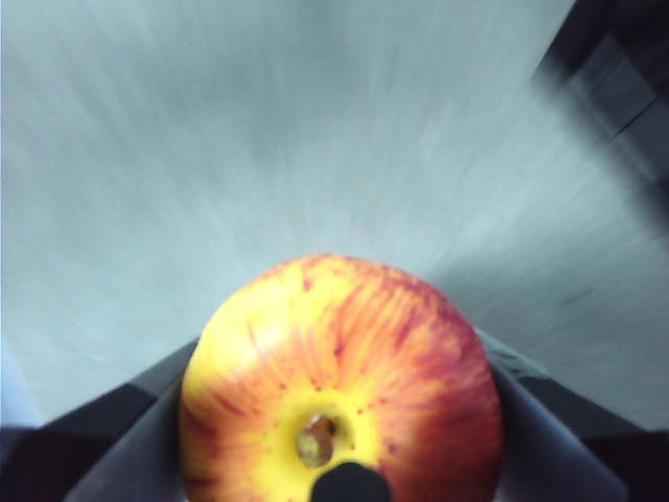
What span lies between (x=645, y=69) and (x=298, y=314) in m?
0.197

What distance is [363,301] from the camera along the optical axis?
0.084 m

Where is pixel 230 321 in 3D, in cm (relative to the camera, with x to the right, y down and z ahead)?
(-2.1, 1.4, 8.9)

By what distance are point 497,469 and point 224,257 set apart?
0.564 feet

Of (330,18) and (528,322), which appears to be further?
(330,18)

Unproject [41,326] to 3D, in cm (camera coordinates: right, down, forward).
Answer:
(-14.7, 3.8, 23.2)

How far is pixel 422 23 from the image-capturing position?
0.242 meters

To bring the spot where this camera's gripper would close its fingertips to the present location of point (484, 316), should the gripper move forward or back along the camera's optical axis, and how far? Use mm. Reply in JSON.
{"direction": "forward", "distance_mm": 84}

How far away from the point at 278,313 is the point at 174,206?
0.173 meters

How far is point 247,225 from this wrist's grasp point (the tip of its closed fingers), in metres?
0.116

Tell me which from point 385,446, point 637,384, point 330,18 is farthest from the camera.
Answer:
point 330,18

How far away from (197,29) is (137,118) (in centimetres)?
5.7

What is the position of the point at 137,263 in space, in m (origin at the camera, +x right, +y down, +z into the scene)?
(-0.101, 0.007, 0.234)

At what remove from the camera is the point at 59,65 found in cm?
25.5

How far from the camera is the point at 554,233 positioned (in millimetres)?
221

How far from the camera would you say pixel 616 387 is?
0.684 feet

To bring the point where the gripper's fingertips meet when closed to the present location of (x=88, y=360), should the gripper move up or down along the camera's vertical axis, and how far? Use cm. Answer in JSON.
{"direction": "down", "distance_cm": 2.7}

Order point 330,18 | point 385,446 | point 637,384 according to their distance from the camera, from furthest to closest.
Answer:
point 330,18 > point 637,384 > point 385,446

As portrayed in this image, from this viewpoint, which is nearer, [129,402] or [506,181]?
[129,402]

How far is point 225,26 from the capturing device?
251 millimetres

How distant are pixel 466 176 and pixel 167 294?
6.15 inches

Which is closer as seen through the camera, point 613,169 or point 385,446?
point 385,446

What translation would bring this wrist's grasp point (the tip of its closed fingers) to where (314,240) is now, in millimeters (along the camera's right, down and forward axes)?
(-14, -31, 96)

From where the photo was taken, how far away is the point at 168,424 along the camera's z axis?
0.293ft

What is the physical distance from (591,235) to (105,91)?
0.255 metres

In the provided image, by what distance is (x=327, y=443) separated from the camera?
0.080 meters

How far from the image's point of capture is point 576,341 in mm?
213
